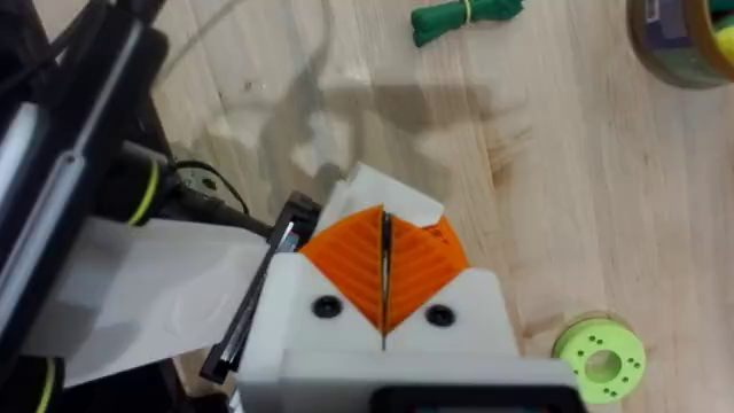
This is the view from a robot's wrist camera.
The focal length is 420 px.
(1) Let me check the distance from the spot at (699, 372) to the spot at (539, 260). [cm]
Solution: 22.2
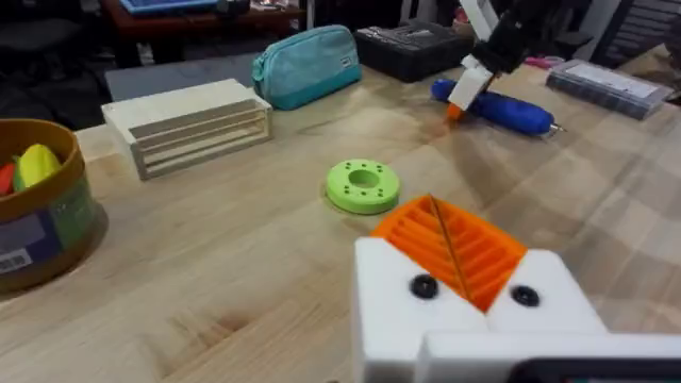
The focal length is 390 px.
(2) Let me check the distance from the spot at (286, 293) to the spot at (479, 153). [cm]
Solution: 36.5
